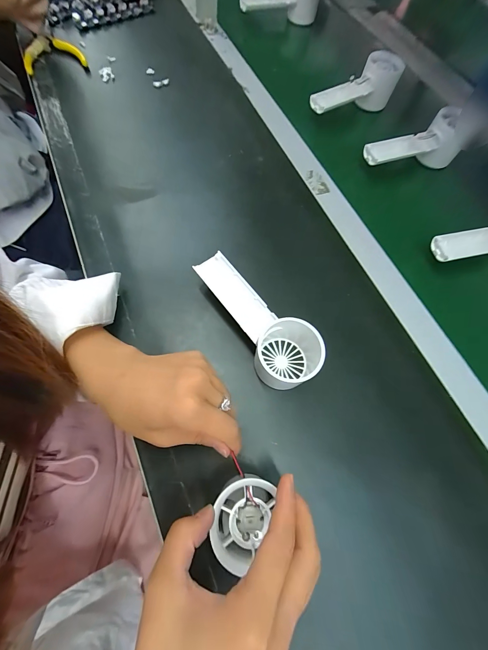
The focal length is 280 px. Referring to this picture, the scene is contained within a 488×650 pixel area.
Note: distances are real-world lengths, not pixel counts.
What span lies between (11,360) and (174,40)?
577mm

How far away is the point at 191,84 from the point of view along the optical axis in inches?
17.26

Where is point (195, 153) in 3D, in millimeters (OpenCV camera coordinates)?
(-69, -242, 391)

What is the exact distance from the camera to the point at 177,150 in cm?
39.8

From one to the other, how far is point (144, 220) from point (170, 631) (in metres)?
0.360

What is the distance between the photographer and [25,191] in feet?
1.734

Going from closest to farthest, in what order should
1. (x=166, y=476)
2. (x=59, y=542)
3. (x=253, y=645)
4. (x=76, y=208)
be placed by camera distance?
1. (x=253, y=645)
2. (x=166, y=476)
3. (x=59, y=542)
4. (x=76, y=208)

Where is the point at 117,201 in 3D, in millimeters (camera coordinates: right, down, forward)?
(-156, -153, 342)

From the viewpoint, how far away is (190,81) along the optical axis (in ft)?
1.447

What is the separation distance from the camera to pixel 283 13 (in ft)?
1.679

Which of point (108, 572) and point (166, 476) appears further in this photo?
point (108, 572)

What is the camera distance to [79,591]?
24.8 centimetres

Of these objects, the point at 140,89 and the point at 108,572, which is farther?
the point at 140,89

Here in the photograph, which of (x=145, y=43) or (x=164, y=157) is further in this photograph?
(x=145, y=43)

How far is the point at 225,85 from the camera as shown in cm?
44.0

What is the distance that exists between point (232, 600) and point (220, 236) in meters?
0.334

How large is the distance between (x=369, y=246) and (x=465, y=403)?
201 millimetres

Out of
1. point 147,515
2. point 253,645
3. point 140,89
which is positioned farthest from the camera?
point 140,89

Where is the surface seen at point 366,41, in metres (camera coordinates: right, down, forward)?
(0.253, -0.587, 0.572)

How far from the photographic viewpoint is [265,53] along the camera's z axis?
2.161 ft

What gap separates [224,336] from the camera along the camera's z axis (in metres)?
0.297

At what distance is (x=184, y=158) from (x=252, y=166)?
0.097 metres

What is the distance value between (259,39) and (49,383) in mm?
826
